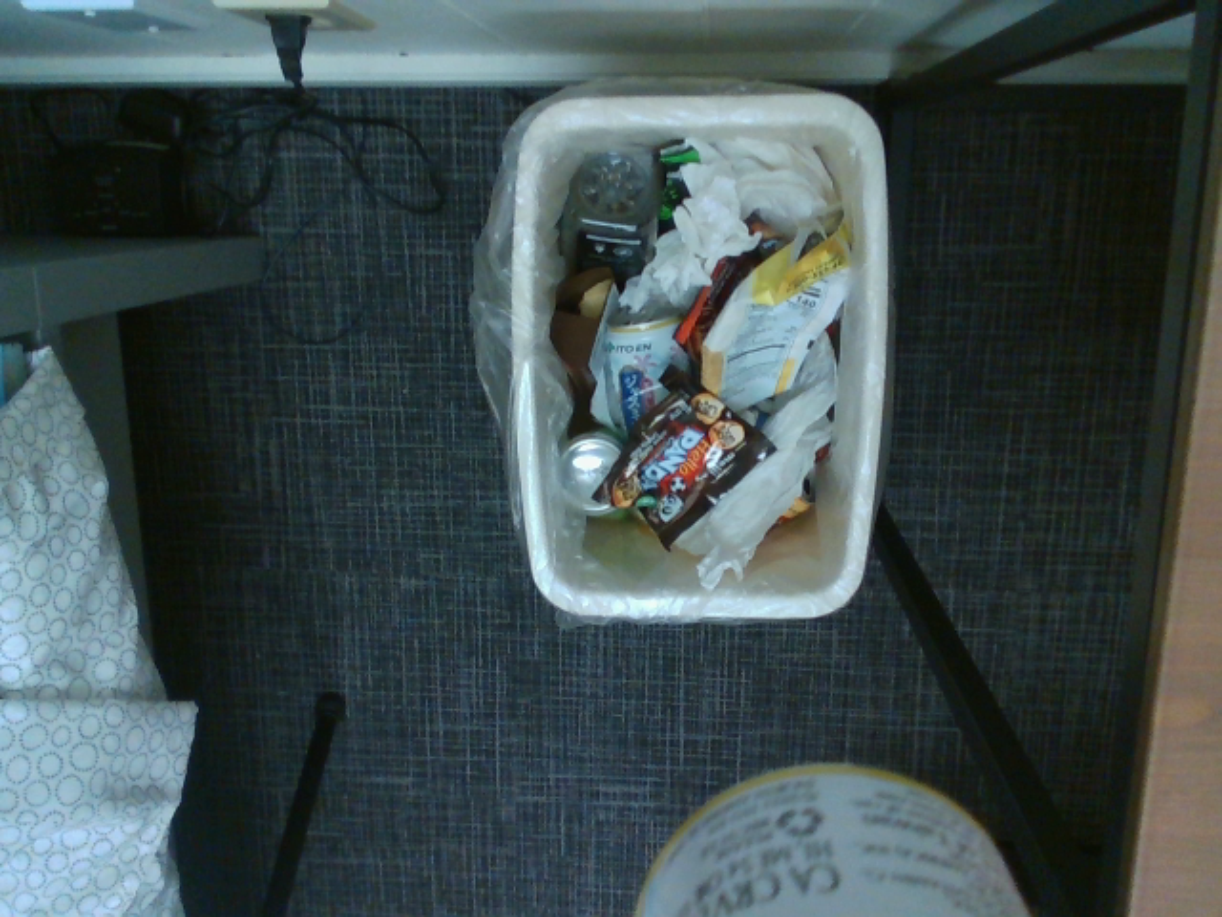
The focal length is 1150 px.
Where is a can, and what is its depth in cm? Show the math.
Location: (587, 459)
Opposite edges: (591, 432), (591, 514)
Span in the image = 514 - 432 = 82 px
True span ≈ 5.7 cm
Distance from the camera = focal length * true span / span in the image = 1150 * 5.7 / 82 = 79.9 cm
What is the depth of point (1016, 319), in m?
1.13
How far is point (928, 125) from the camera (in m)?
1.09
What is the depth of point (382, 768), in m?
1.30
